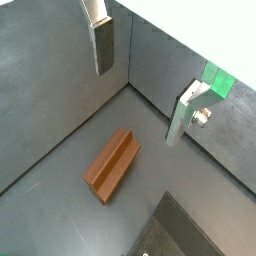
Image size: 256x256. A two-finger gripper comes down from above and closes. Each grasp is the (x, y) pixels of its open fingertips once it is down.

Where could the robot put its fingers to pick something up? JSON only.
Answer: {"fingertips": [[105, 157], [134, 180]]}

